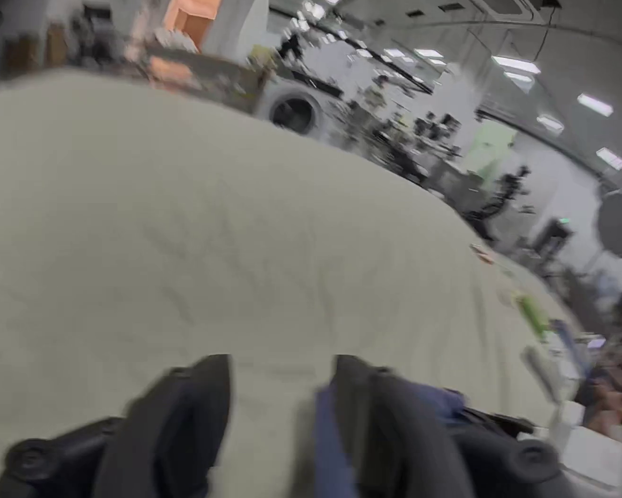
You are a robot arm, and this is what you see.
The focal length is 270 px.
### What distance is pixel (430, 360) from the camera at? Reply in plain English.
From the viewpoint of this photo, pixel (430, 360) is 32.5 cm away.

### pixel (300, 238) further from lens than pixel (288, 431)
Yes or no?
Yes.

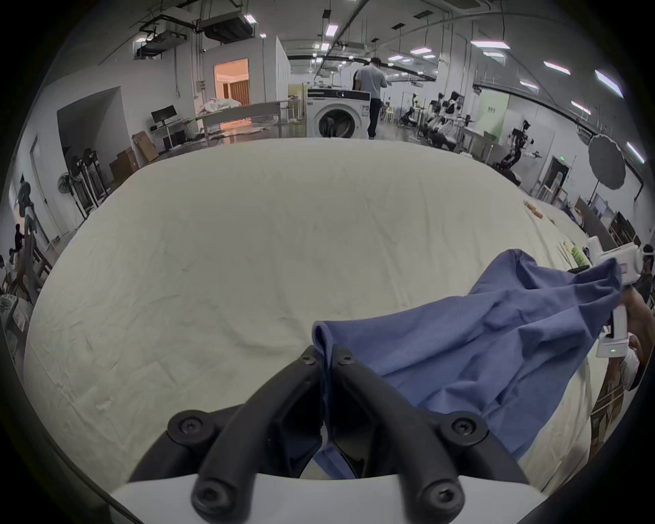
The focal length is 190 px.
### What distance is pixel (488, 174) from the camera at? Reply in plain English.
From the viewpoint of this photo, pixel (488, 174) is 64.9 cm away.

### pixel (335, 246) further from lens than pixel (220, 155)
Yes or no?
No.

